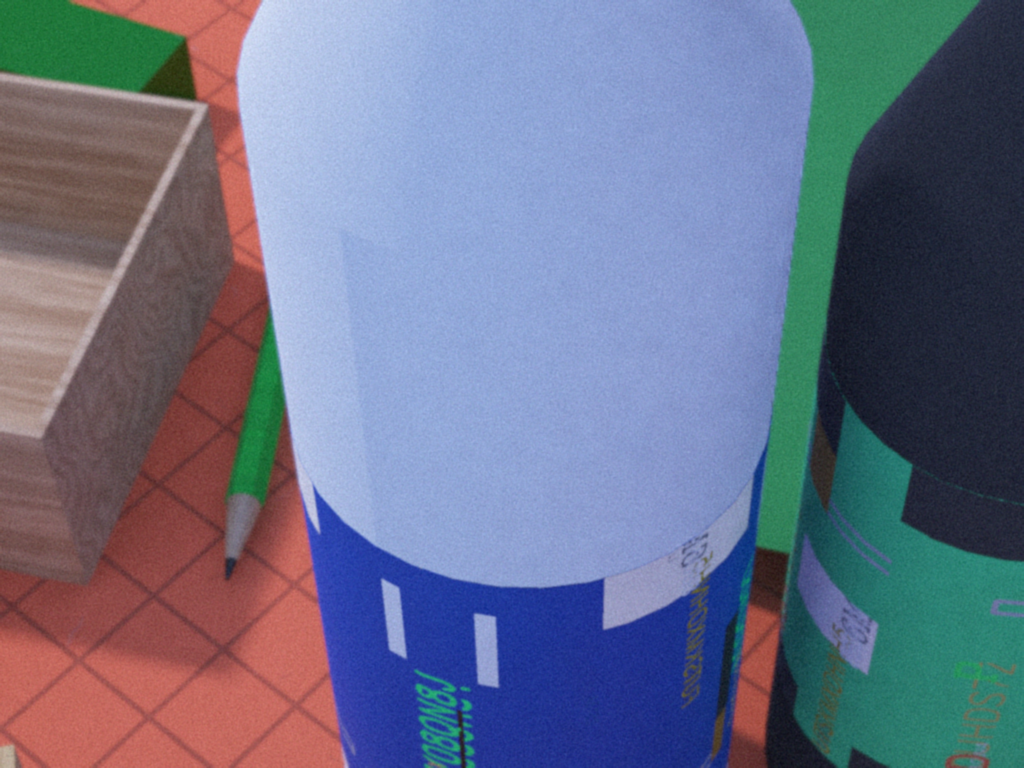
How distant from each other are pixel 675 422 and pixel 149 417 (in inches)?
10.62

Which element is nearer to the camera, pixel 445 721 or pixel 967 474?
pixel 967 474

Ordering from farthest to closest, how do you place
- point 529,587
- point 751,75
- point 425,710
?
1. point 425,710
2. point 529,587
3. point 751,75

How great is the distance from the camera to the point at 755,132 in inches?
11.38

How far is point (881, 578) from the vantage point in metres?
0.390

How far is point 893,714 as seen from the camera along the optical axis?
41.8 centimetres

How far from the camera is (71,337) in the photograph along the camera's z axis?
1.914 ft

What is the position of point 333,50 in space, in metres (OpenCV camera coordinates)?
(-0.025, -0.047, 0.282)

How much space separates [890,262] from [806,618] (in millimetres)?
112

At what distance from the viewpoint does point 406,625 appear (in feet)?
1.181

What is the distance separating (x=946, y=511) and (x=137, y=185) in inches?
11.92

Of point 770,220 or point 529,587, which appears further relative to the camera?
point 529,587

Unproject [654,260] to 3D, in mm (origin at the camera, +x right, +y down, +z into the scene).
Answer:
(20, -17, 285)

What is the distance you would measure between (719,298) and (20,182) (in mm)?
350

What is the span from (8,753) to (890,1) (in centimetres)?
37.9

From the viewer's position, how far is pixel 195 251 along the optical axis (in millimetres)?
570

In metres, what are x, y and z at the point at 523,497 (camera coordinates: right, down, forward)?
(0.002, 0.018, 0.321)

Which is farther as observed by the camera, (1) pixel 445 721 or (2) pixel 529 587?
(1) pixel 445 721

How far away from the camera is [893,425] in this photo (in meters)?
0.360

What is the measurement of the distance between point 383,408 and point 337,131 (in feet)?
0.164

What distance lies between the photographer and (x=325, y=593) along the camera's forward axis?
1.263 feet

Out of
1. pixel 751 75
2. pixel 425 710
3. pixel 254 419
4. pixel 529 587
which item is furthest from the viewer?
pixel 254 419

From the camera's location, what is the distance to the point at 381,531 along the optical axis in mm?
342
